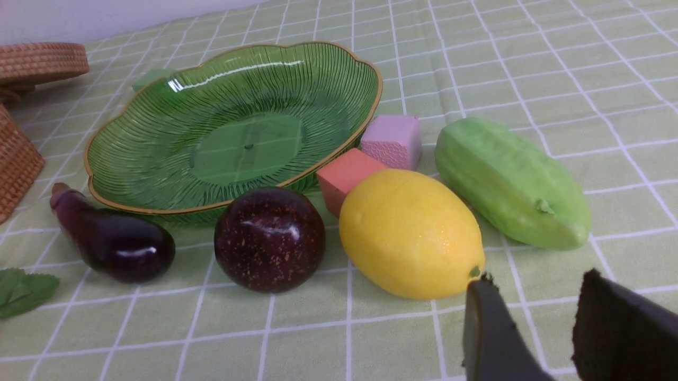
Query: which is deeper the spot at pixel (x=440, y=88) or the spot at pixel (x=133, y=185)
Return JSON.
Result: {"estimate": "spot at pixel (x=440, y=88)"}
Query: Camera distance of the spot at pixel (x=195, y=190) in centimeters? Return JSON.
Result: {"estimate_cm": 40.2}
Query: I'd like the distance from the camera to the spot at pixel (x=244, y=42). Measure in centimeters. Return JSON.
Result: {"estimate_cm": 64.5}
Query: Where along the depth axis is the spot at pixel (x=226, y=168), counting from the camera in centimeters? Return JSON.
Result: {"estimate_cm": 42.1}
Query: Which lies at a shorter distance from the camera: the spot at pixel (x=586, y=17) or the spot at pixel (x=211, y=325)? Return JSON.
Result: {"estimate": "spot at pixel (x=211, y=325)"}
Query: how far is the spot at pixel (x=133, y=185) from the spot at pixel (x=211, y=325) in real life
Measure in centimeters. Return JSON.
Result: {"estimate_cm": 16.6}
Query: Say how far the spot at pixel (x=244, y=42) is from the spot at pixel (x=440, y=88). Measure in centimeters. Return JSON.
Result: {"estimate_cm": 31.0}
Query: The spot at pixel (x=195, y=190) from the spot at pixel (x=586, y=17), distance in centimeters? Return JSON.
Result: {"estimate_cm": 43.8}
